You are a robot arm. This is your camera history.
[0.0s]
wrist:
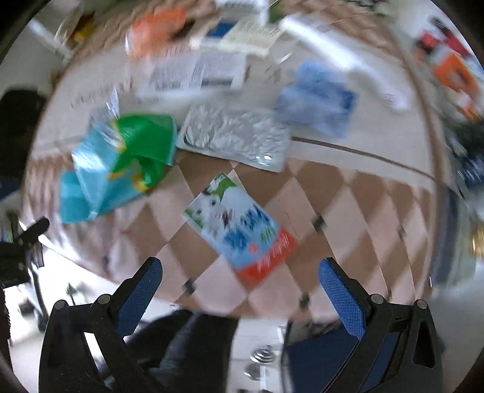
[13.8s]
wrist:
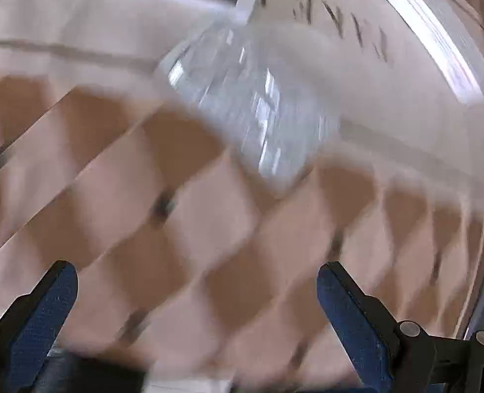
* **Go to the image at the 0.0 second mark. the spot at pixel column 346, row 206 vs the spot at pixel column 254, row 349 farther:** The spot at pixel column 254, row 349.
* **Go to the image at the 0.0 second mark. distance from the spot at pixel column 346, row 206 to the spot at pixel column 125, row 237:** 258 millimeters.
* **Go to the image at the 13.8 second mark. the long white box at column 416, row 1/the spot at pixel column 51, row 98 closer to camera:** The spot at pixel column 51, row 98.
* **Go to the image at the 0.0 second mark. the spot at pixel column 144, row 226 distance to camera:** 191 millimeters.
